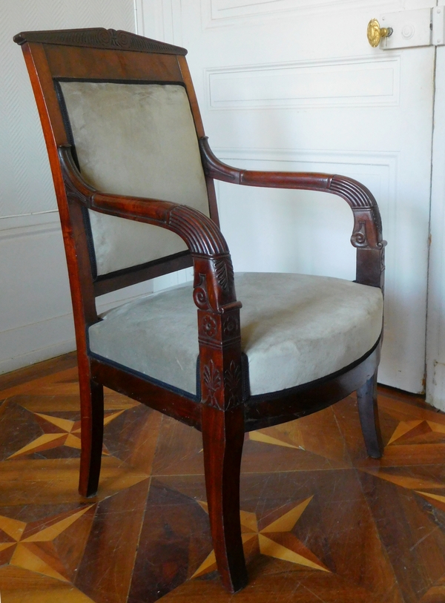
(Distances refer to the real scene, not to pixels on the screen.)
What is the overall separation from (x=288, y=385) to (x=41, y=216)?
1.43 metres

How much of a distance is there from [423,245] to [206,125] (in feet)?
2.89

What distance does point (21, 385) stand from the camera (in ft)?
6.50

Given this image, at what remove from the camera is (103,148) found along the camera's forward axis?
1213 millimetres

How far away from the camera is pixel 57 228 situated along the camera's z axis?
7.23 ft

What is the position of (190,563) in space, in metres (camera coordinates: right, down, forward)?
(-0.06, 0.50, 1.15)

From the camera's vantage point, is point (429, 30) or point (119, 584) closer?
point (119, 584)

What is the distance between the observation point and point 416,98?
1.60 meters

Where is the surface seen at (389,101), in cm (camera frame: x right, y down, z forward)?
(46, -54, 165)

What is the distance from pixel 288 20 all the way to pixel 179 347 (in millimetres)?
1240

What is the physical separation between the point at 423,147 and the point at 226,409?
102 cm

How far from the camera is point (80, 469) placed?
1.37 metres

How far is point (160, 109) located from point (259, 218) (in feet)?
2.51

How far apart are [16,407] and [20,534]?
0.62 m

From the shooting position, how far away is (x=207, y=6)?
2014 millimetres

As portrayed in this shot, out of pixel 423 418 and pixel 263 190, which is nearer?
pixel 423 418

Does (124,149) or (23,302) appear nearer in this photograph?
(124,149)

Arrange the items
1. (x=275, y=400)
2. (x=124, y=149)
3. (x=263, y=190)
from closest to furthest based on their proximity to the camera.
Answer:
(x=275, y=400) → (x=124, y=149) → (x=263, y=190)

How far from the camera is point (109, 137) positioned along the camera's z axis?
1.22 m

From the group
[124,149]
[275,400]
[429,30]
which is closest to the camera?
[275,400]

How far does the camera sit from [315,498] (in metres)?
1.34

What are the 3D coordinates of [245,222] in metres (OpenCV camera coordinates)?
(0.08, -0.27, 2.09)

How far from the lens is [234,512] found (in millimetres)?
1050
